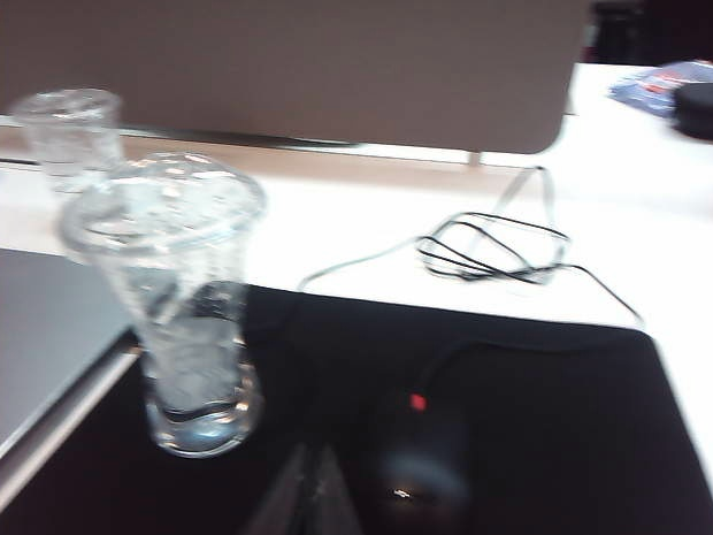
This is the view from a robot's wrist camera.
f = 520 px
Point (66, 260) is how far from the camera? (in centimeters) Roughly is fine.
About 45 cm.
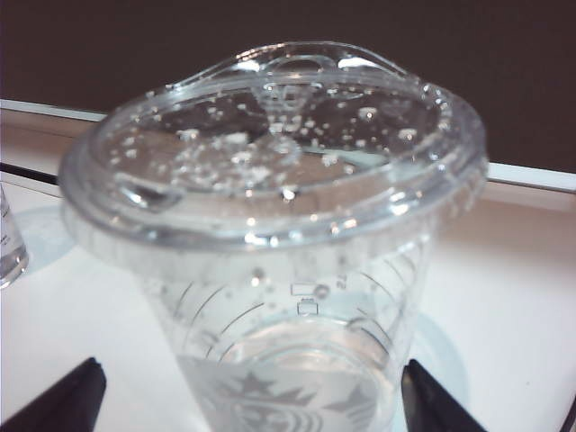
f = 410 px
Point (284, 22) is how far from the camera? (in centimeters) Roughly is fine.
About 34 cm.
